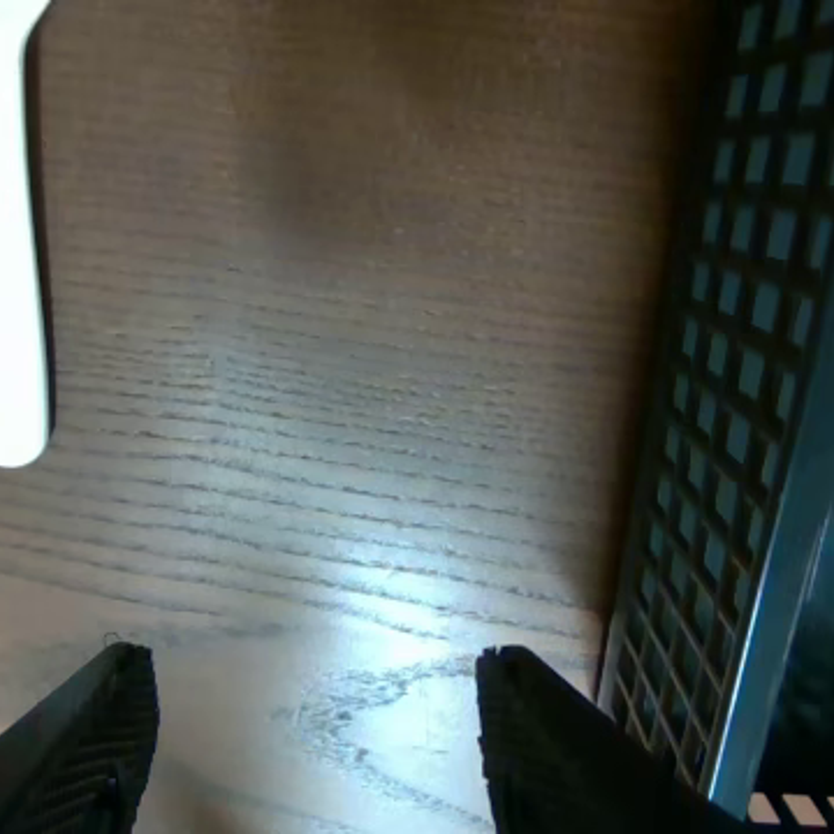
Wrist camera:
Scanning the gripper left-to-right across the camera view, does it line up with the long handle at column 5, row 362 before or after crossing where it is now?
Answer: before
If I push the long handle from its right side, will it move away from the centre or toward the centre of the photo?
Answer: away from the centre
